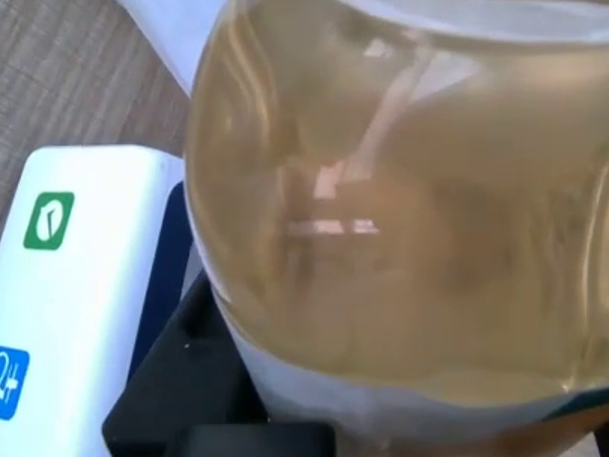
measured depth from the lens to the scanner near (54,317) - 14.5 cm
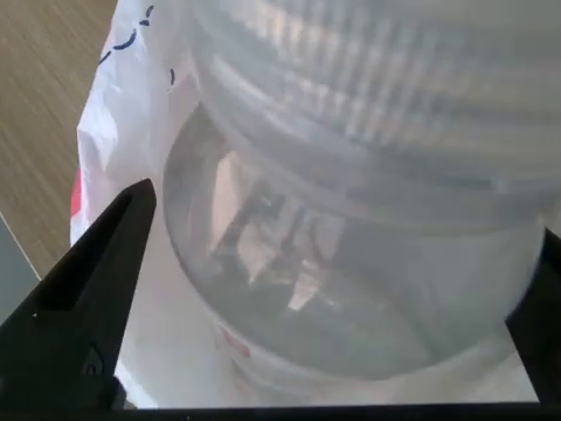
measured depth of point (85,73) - 28.4 cm
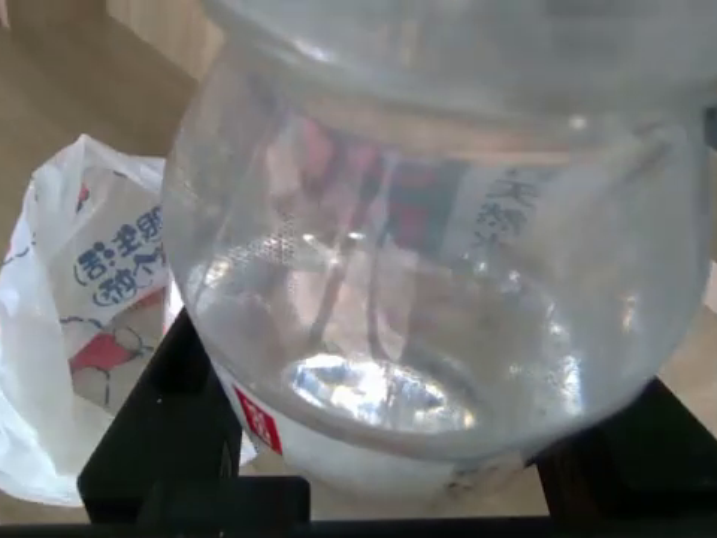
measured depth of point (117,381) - 38.5 cm
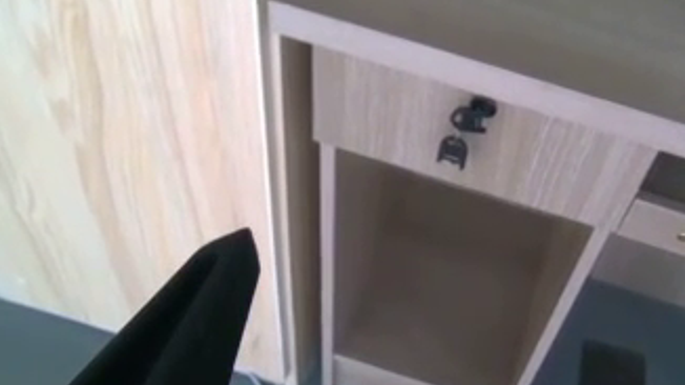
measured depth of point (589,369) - 111.3 cm
